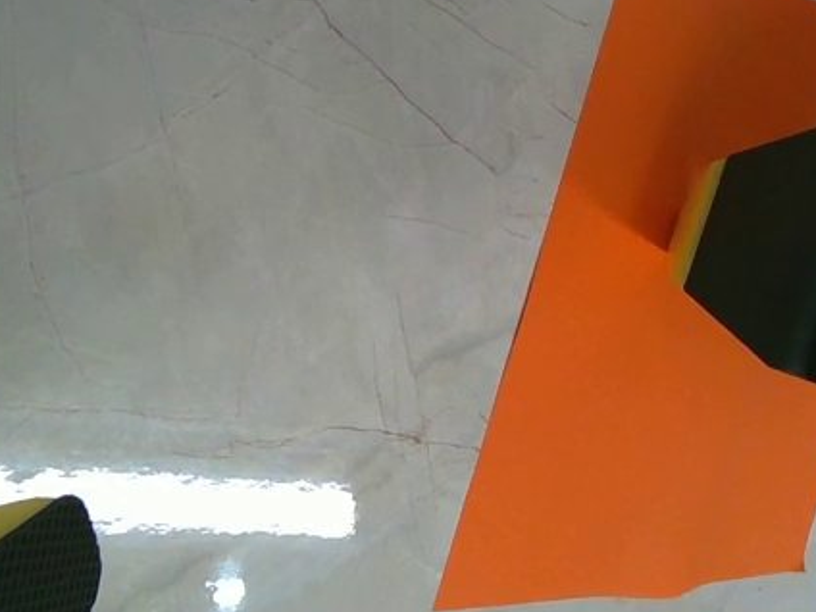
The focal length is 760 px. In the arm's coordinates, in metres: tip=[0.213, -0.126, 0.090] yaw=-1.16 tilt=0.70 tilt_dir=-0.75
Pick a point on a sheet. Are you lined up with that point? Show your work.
Sheet: at (659, 401)
Going straight down, the gripper lands at: (228, 369)
Gap right in the picture ≈ 0.135 m
Gap up in the picture ≈ -0.040 m
Picture right, in the arm's axes = (cos(yaw), sin(yaw)) = (cos(-1.16), sin(-1.16)) = (0.399, -0.917)
Picture up, in the arm's axes = (-sin(yaw), cos(yaw)) = (0.917, 0.399)
Move = gap right * picture right + gap up * picture up = 0.135 * (0.399, -0.917) + (-0.040) * (0.917, 0.399) = (0.017, -0.140) m
New position = tip + move = (0.213, -0.126) + (0.017, -0.140) = (0.230, -0.266) m
Distance to move = sqrt(0.017^2 + (-0.140)^2) = 0.141 m
Lined up (within 0.02 m)? 0.141 >= 0.02, so no
